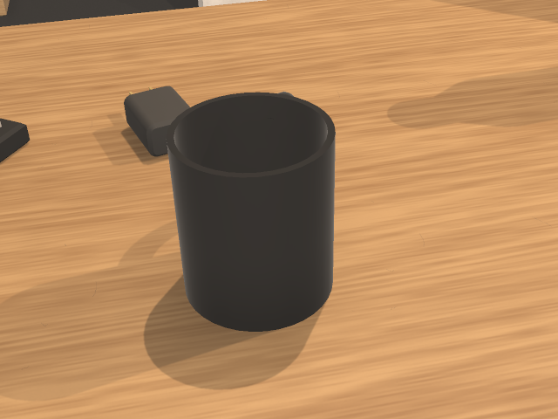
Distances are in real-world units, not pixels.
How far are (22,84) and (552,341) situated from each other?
37.5 centimetres

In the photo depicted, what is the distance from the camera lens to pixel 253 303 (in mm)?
324

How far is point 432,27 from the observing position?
58.8 cm

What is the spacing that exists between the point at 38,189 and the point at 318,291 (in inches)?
6.92

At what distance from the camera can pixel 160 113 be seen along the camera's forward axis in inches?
17.58

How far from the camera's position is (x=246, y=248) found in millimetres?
308

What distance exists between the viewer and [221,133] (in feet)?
1.14

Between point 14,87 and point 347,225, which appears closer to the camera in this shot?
point 347,225

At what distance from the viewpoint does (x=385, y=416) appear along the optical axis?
0.29 metres

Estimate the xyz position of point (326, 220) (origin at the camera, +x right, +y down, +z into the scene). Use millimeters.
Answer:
(19, 4, 322)

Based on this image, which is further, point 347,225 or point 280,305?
point 347,225

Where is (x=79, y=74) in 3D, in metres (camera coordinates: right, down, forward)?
(-0.135, -0.091, 0.539)

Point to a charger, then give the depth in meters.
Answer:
(153, 116), 0.444 meters

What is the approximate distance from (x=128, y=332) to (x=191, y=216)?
0.06 meters

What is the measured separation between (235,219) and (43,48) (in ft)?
1.11

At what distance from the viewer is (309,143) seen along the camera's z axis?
341 mm

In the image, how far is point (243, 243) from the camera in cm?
30.6
